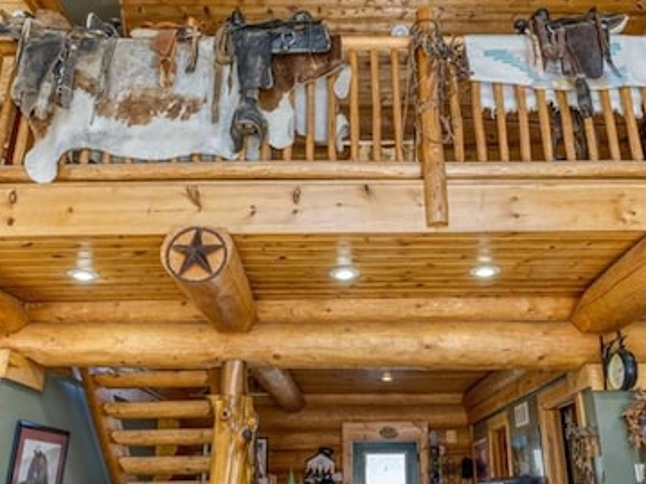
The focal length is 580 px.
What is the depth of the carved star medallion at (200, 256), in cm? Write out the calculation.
Opposite edges: (165, 254), (227, 254)
True size ≈ 29.8 cm
Apparent size = 227 - 165 = 62 px
Depth = focal length · true size / apparent size = 580 · 29.8 / 62 = 278.8 cm
